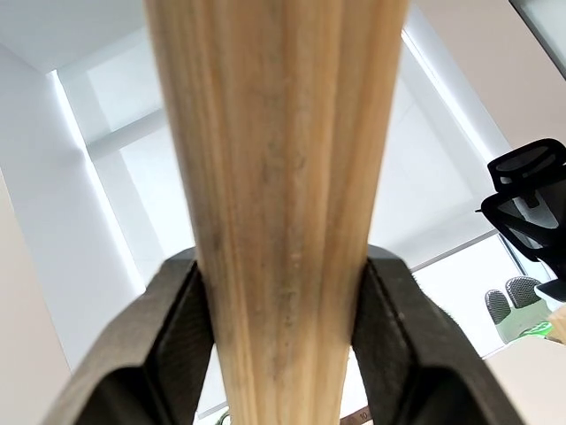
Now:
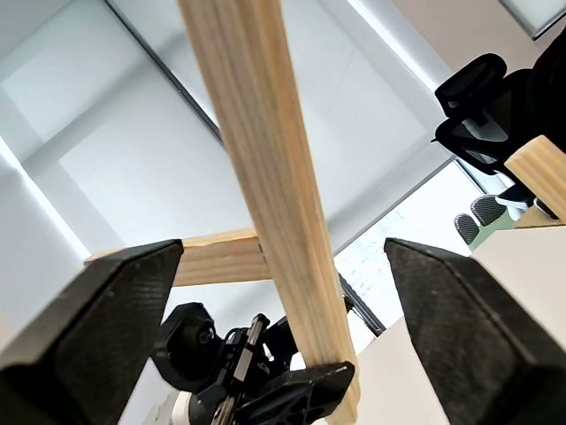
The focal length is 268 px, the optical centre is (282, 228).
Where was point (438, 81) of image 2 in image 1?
[493, 151]
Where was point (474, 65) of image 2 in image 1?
[534, 147]
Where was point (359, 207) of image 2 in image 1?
hidden
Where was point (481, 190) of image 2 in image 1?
[520, 270]
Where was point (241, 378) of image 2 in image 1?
out of view
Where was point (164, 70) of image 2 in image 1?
hidden
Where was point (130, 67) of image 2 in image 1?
hidden
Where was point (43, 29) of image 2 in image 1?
[135, 32]
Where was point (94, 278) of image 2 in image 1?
on the gripper
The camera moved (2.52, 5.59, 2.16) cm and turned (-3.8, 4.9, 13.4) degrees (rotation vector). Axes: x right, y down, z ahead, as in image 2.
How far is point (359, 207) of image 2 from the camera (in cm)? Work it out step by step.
Match in image 1: hidden, so can't triangulate
Estimated depth ~ 150.7 cm
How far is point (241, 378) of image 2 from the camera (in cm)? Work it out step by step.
Match in image 1: out of view, so can't triangulate
Estimated depth ~ 16.4 cm
